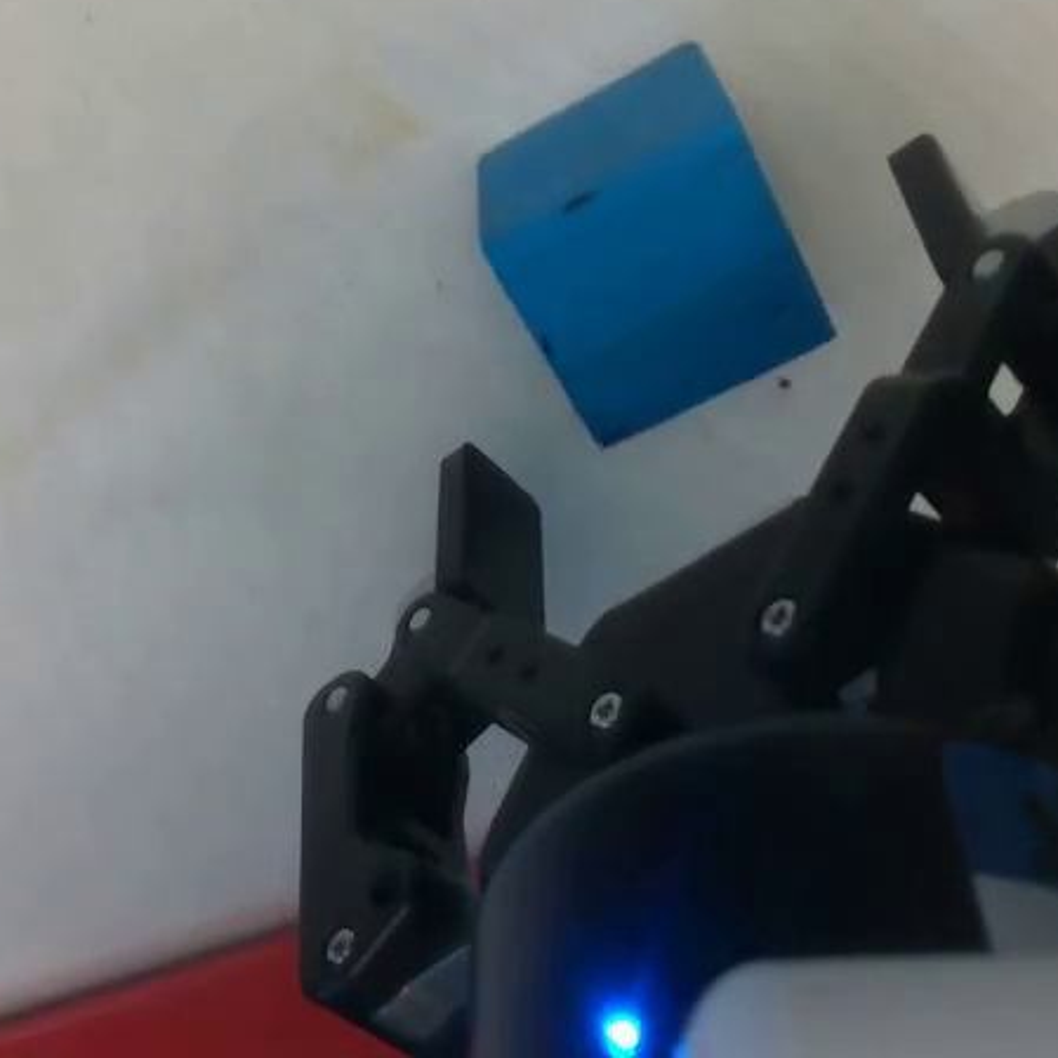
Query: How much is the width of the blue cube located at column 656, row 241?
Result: Around 4.7 centimeters.
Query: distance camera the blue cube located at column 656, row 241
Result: Around 24.2 centimeters.
